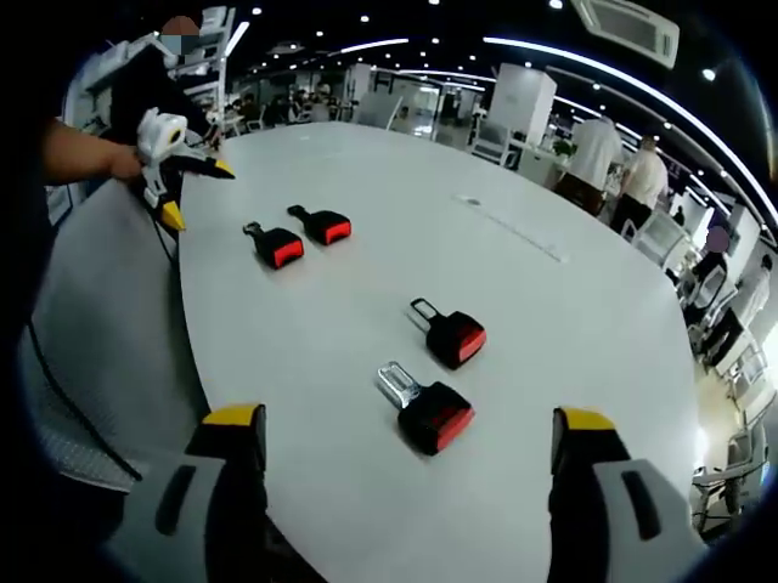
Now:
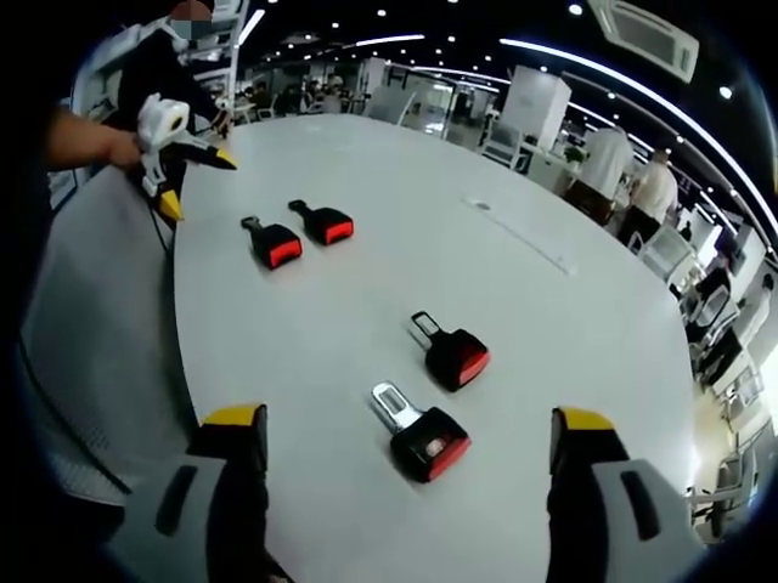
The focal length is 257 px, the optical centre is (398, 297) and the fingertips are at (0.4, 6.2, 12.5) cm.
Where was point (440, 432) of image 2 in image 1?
[445, 404]
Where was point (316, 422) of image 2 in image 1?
[324, 404]
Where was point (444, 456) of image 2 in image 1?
[449, 425]
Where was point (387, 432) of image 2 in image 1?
[393, 409]
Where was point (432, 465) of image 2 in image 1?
[439, 435]
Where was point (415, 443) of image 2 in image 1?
[421, 416]
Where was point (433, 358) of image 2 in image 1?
[432, 339]
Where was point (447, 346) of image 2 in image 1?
[446, 328]
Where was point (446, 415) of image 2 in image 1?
[449, 389]
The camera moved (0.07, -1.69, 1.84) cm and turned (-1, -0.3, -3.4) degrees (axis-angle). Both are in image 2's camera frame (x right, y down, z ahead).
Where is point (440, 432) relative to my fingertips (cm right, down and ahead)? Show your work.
Same point in image 1: (445, 404)
Lens distortion: too large to triangulate
Depth by eye ≈ 16.3 cm
Right of the camera ≈ 3.0 cm
Down from the camera ≈ 9.6 cm
Offset = (right, down, depth) - fingertips = (3.0, 9.6, 16.3) - (0.4, 6.2, 12.5) = (2.6, 3.4, 3.8) cm
Is that point where the fingertips would close? no
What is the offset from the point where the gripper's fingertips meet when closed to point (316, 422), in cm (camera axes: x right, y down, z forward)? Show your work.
Same point in image 1: (324, 404)
Lens distortion: too large to triangulate
Depth by eye ≈ 18.0 cm
Right of the camera ≈ -6.5 cm
Down from the camera ≈ 9.9 cm
Offset = (right, down, depth) - fingertips = (-6.5, 9.9, 18.0) - (0.4, 6.2, 12.5) = (-6.9, 3.7, 5.5) cm
Is that point where the fingertips would close? no
